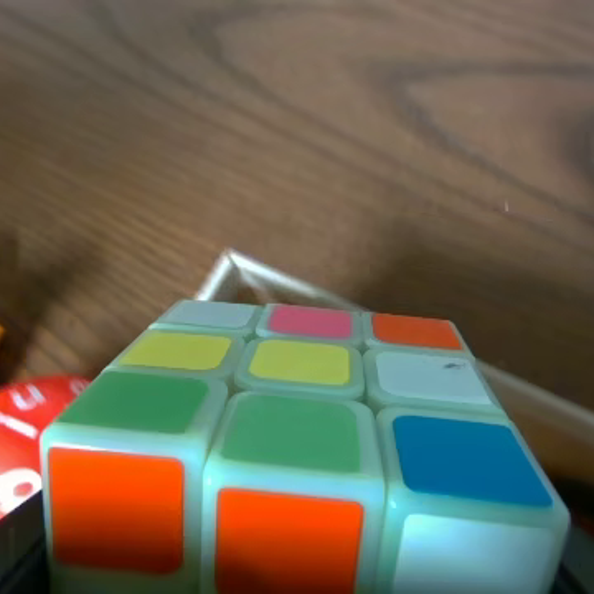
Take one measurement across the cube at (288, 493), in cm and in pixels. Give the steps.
True span ≈ 2.0 cm
Edges: (203, 492), (383, 496)
Span in pixels = √((383 − 203)² + (496 − 492)²) = 180 px
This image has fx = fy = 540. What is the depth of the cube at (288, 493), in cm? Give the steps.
Depth = focal length × true span ÷ span in pixels = 540 × 2.0 ÷ 180 = 6.0 cm
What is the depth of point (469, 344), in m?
0.214
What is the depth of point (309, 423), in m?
0.068
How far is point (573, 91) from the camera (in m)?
0.243
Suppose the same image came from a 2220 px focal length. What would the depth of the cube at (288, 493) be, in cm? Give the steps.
Depth = focal length × true span ÷ span in pixels = 2220 × 2.0 ÷ 180 = 24.7 cm
